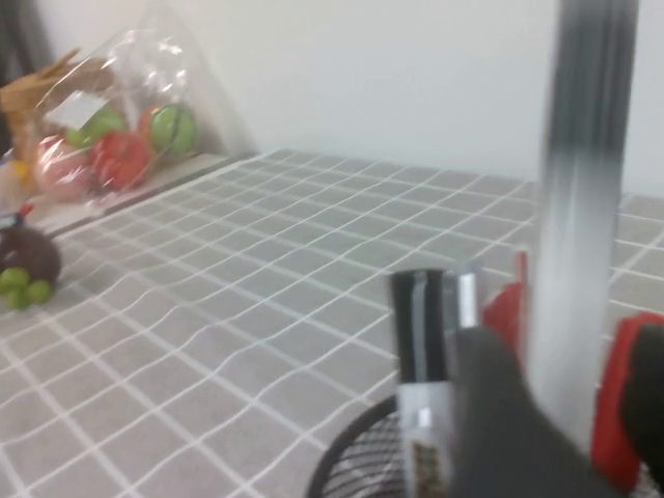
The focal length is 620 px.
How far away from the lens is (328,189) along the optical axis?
73.2 cm

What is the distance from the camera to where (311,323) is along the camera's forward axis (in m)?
0.460

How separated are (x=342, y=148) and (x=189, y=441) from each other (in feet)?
1.733

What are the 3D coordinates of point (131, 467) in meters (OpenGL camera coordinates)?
(-0.105, -0.116, -0.346)

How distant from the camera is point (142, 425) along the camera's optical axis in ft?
1.244

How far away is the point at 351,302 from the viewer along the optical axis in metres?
0.476

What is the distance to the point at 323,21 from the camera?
751mm

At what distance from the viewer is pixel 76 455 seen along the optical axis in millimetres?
364

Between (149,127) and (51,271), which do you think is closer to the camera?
(51,271)

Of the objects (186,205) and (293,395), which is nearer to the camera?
(293,395)

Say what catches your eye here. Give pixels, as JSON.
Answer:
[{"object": "pen", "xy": [581, 208]}]

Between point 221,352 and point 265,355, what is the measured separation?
0.108 feet

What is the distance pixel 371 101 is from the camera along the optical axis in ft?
2.441

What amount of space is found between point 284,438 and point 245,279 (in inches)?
8.62

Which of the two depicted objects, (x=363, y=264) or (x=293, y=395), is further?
(x=363, y=264)

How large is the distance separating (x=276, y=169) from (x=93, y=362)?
459 mm

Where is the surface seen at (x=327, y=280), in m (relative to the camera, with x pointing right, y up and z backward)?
(0.003, -0.020, -0.515)

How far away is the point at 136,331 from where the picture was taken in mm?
494
